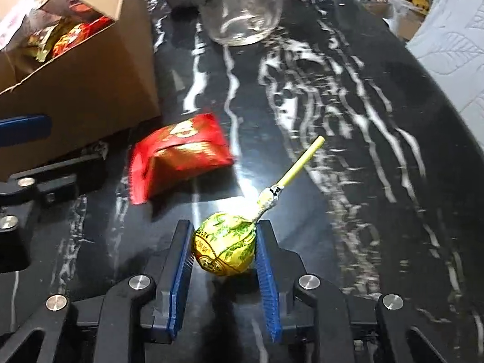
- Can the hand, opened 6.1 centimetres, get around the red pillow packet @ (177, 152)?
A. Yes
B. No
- A. Yes
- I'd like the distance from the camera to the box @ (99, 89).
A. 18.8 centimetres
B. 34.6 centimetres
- A. 18.8 centimetres
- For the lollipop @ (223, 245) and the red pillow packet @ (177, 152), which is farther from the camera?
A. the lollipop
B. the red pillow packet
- B. the red pillow packet
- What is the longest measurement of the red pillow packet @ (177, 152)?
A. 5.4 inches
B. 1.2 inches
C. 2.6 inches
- C. 2.6 inches
